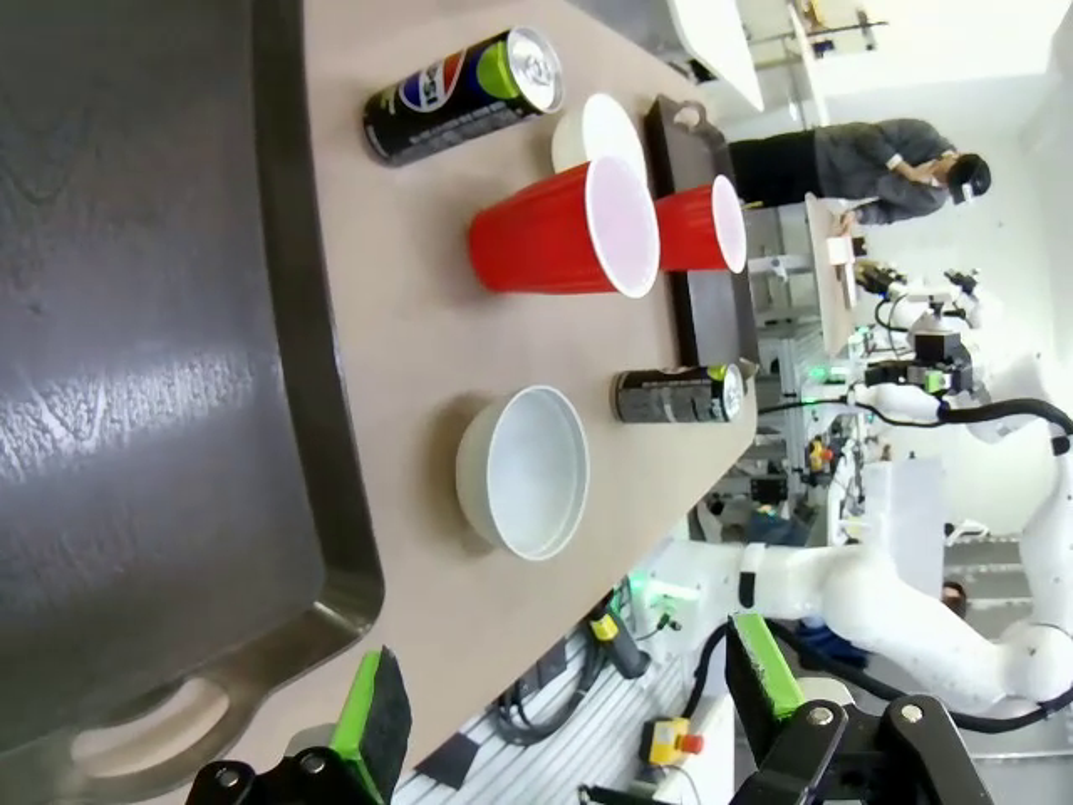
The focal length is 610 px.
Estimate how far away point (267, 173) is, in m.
0.28
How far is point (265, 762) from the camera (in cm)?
27.8
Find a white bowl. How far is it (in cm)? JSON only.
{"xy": [523, 451], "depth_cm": 44.7}
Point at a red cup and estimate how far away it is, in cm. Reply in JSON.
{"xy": [575, 233], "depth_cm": 34.5}
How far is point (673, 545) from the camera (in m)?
1.01
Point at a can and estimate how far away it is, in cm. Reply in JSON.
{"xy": [500, 83], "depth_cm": 27.6}
